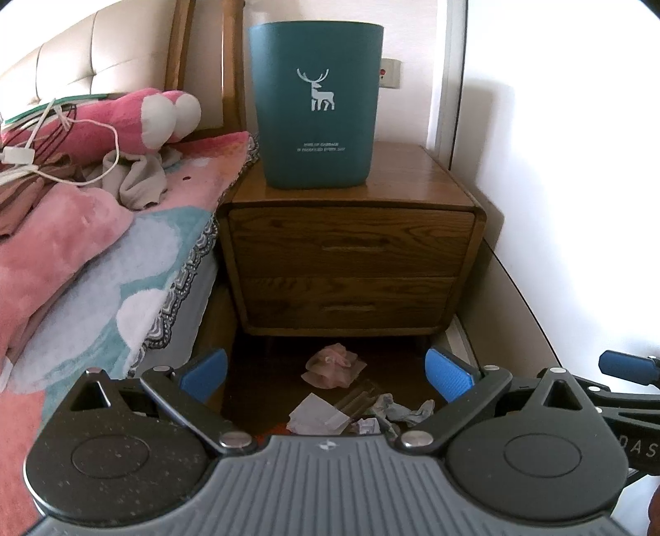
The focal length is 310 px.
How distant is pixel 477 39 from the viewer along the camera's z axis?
20.92 inches

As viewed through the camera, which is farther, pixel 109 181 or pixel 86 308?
pixel 109 181

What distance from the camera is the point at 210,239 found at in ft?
1.573

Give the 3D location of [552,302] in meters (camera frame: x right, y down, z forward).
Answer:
(0.358, 0.046, 0.408)

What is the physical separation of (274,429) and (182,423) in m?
0.644

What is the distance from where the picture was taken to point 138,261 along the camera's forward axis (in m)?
0.345

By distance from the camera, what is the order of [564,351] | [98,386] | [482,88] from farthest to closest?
[482,88], [564,351], [98,386]

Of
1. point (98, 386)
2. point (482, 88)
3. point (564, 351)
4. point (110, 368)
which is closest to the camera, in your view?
point (98, 386)

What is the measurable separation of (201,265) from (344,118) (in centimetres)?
33.7

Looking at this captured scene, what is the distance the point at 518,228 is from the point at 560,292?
0.551 ft

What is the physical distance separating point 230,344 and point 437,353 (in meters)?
0.561

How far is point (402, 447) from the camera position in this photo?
0.057m

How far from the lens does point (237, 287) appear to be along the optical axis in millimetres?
617

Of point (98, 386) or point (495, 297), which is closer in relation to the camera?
point (98, 386)

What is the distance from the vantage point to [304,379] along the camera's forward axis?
2.364 feet

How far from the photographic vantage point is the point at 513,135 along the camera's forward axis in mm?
491

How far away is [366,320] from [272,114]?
1.543ft

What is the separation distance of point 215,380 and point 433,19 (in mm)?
963

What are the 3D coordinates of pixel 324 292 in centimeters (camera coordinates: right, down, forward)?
(-1.5, 3.7, 63.2)

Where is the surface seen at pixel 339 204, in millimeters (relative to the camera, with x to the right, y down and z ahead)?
(13, -118, 512)

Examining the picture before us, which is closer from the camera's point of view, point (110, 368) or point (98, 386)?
point (98, 386)

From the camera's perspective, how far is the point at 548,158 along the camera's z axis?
1.301ft

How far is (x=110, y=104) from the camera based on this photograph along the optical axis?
36.4 centimetres
